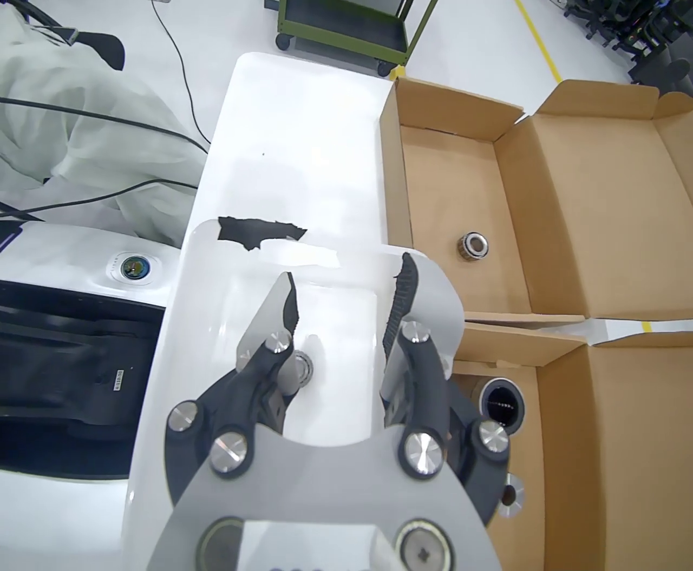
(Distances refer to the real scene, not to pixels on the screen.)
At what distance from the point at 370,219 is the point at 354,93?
0.728 ft

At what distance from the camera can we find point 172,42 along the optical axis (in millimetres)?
1077

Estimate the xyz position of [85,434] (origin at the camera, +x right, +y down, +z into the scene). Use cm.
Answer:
(-50.1, 31.6, 46.8)

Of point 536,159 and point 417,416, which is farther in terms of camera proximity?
point 536,159

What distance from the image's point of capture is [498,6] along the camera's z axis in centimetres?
181.1

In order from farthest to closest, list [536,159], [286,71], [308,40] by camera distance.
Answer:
[308,40] > [286,71] > [536,159]

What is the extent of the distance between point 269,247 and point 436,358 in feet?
0.59

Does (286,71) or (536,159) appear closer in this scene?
(536,159)

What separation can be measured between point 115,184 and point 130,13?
56.97 inches

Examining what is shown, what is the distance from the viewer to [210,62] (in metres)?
1.09

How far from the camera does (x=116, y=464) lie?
433 millimetres

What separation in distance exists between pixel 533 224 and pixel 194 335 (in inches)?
17.29

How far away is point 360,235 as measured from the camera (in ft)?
1.06

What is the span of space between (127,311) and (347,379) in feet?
1.56

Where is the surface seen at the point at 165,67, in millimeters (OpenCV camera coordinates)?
(-735, -885, 1031)

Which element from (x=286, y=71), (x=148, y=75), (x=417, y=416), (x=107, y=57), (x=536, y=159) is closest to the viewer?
(x=417, y=416)

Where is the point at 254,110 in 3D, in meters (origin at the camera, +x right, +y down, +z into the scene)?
(-0.118, -0.229, 0.352)

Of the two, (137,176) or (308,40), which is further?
(308,40)

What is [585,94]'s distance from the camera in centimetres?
32.7

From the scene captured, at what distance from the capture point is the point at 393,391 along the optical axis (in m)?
0.08

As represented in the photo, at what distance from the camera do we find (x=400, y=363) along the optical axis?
3.18 inches

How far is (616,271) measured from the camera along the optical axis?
281 millimetres
